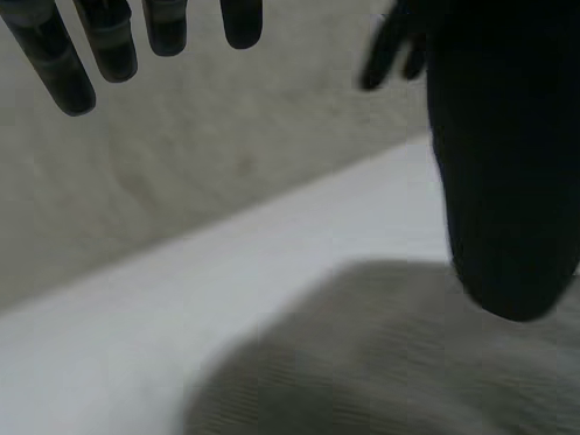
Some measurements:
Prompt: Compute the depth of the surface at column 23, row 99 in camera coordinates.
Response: 57.8 cm.

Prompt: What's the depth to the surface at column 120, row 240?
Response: 65.7 cm.

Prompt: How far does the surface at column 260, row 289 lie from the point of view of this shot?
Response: 54.8 cm.

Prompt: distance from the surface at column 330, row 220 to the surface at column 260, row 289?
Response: 16.5 cm.

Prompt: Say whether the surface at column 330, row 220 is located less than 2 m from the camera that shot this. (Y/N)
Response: Y.

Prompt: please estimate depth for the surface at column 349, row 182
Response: 76.0 cm.

